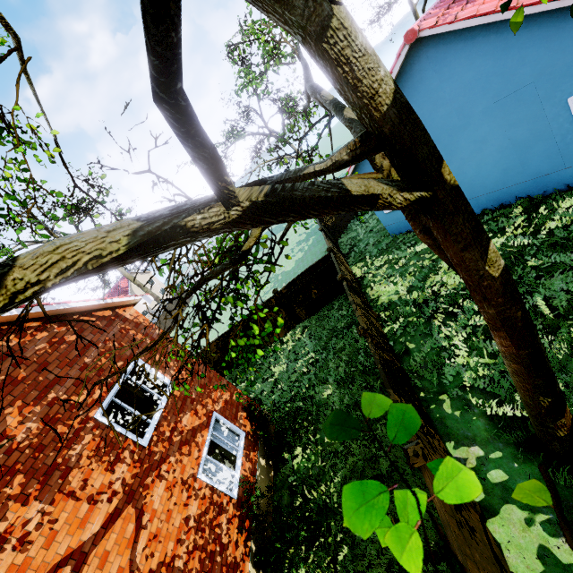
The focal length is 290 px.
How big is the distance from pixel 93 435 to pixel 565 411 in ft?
28.5

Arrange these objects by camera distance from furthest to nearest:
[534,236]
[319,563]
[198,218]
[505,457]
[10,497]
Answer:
[534,236] → [319,563] → [505,457] → [10,497] → [198,218]

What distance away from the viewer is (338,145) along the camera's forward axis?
5384 cm

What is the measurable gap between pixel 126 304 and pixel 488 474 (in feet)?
33.2

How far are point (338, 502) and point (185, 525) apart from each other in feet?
12.1

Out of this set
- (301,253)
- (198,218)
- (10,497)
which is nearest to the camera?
(198,218)

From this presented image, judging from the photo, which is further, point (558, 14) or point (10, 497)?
point (558, 14)

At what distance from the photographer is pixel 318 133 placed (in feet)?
27.8

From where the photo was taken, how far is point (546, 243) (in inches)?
334

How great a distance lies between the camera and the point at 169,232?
157 cm

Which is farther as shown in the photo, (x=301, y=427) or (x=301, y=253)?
(x=301, y=253)

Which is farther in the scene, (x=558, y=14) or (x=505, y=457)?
(x=558, y=14)

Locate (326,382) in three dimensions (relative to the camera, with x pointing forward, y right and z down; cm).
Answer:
(1081, 150, 363)

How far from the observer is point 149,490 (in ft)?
20.7

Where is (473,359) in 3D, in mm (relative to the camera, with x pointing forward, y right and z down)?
(7746, 5047, 1973)

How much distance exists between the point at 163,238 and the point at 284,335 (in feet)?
46.6

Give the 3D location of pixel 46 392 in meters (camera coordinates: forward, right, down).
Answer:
(5.89, -4.94, 2.18)

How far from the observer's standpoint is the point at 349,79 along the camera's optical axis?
90.9 inches

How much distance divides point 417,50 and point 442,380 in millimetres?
9960

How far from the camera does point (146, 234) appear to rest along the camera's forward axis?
1499 millimetres

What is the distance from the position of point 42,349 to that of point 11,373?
77 cm

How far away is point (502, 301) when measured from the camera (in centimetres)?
321

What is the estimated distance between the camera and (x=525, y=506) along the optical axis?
17.0 feet
